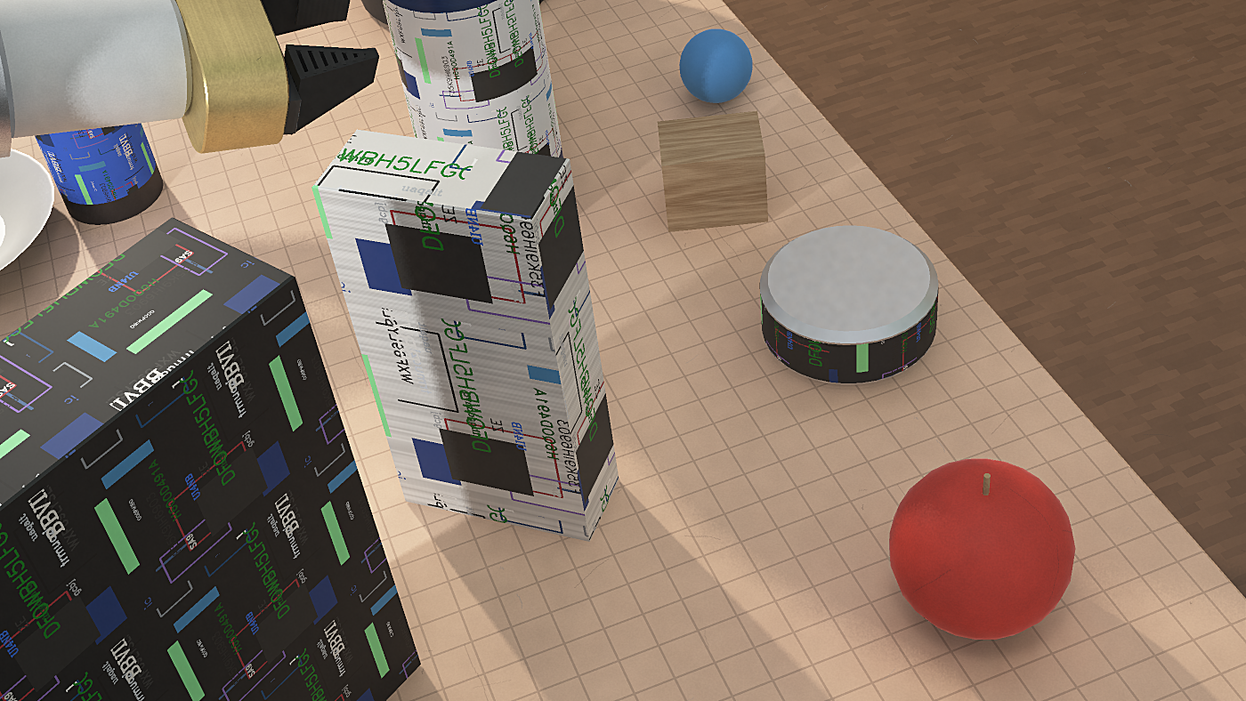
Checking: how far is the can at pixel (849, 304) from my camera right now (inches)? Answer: approx. 28.8 inches
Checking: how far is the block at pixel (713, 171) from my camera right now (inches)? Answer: approx. 32.0 inches
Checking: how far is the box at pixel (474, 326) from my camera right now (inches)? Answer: approx. 24.2 inches
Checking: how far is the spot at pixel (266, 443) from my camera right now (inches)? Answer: approx. 20.5 inches
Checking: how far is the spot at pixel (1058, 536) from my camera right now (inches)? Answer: approx. 23.5 inches
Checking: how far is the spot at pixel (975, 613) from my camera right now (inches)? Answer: approx. 23.4 inches
